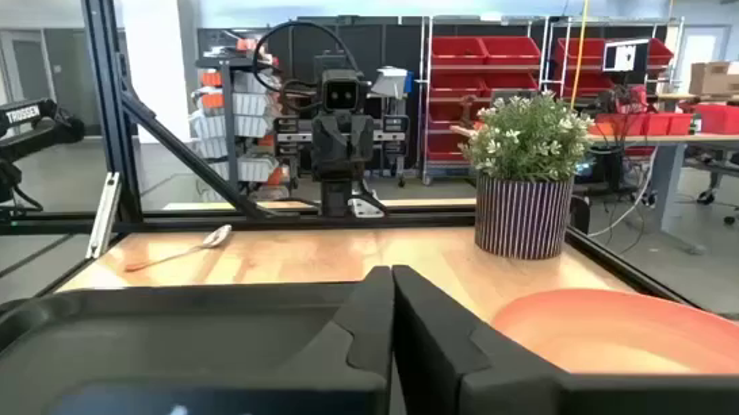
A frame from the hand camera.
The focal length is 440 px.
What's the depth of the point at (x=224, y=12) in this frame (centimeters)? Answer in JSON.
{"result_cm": 477.8}
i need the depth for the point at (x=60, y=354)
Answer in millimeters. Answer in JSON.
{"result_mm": 394}
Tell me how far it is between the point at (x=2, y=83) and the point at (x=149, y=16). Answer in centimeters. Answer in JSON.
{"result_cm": 176.2}
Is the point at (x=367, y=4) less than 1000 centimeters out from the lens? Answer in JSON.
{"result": true}
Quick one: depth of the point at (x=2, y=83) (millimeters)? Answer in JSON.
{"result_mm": 4382}
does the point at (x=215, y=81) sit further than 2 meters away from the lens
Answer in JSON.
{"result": true}
